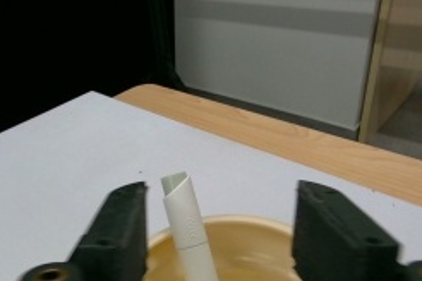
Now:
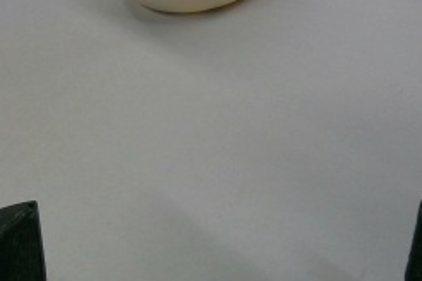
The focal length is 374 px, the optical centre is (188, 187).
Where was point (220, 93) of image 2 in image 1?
out of view
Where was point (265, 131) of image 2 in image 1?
out of view
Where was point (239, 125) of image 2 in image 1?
out of view
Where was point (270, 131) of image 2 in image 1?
out of view
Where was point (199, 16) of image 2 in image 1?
out of view
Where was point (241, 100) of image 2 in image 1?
out of view
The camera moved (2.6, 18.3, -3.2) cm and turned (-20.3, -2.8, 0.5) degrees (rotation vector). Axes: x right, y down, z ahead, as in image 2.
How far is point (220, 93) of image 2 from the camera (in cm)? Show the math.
Match in image 1: out of view, so can't triangulate
Estimated depth ~ 17.9 cm
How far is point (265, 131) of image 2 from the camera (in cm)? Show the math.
Match in image 1: out of view, so can't triangulate
Estimated depth ~ 16.3 cm
